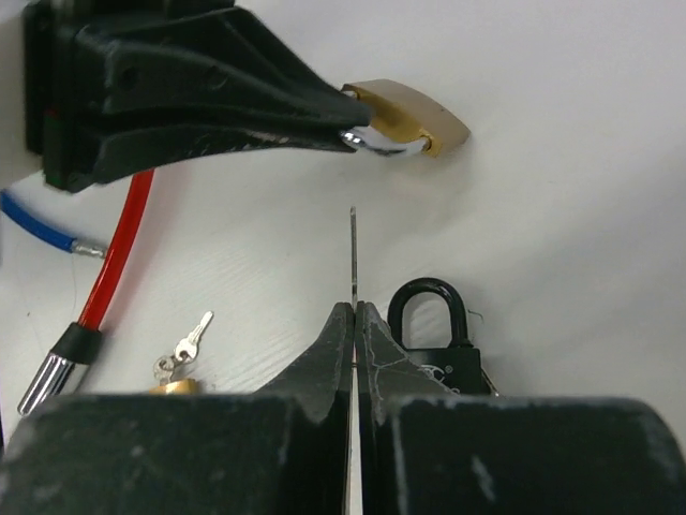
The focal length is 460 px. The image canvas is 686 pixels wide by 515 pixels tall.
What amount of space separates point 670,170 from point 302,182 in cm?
21.4

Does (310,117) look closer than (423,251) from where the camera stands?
Yes

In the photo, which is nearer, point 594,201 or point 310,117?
point 310,117

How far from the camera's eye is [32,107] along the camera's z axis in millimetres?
149

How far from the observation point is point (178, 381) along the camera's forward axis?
0.281m

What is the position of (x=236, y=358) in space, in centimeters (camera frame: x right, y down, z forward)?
(-6.4, 6.1, 28.1)

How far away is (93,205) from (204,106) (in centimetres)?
22.8

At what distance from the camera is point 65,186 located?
16.6 cm

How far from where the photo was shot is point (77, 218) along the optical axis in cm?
35.8

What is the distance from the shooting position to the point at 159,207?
0.338m

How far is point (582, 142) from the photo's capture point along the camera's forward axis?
261 mm

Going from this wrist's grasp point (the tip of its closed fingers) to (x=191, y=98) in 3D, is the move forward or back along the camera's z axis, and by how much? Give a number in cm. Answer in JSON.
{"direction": "forward", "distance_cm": 1.9}

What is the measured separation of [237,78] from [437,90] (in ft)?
0.551

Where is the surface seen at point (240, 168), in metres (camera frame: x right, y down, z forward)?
(-0.071, -0.062, 0.328)

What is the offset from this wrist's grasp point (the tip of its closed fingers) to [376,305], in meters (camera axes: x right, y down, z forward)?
(0.015, 0.010, 0.117)

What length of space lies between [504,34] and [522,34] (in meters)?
0.012

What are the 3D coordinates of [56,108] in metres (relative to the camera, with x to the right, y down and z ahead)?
(-0.091, -0.047, 0.151)

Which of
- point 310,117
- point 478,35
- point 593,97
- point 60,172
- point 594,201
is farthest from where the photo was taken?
point 478,35

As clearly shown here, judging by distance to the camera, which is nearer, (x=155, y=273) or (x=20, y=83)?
(x=20, y=83)

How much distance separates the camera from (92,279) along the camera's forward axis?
13.17 inches

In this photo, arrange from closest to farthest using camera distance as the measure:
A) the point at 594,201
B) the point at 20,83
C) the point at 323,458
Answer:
1. the point at 323,458
2. the point at 20,83
3. the point at 594,201

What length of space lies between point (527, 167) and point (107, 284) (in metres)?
0.274

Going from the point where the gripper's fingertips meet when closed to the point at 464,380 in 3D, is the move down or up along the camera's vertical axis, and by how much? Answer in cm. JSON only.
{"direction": "down", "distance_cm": 4.1}

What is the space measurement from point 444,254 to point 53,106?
0.194 meters

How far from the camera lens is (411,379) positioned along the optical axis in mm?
84

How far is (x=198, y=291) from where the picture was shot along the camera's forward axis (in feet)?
0.999

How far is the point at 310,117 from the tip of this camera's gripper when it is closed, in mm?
95
